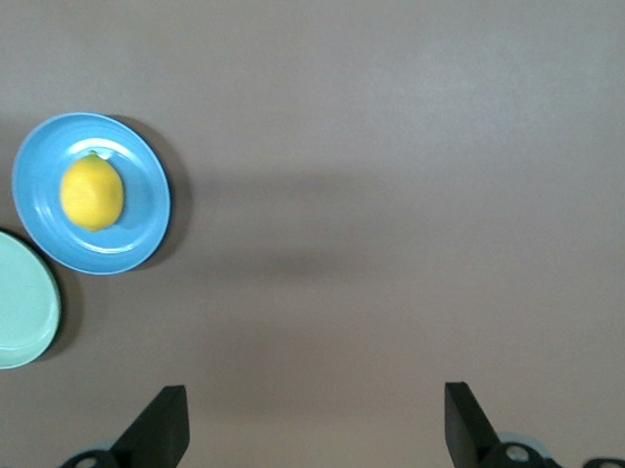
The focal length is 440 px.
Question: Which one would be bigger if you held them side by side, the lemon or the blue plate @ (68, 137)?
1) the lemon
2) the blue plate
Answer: 2

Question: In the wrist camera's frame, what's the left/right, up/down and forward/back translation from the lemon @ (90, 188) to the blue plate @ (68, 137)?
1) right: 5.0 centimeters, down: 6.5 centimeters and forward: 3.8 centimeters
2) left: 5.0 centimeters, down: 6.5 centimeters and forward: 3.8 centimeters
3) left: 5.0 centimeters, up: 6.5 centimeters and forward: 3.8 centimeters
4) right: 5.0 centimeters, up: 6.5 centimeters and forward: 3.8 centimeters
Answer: 3

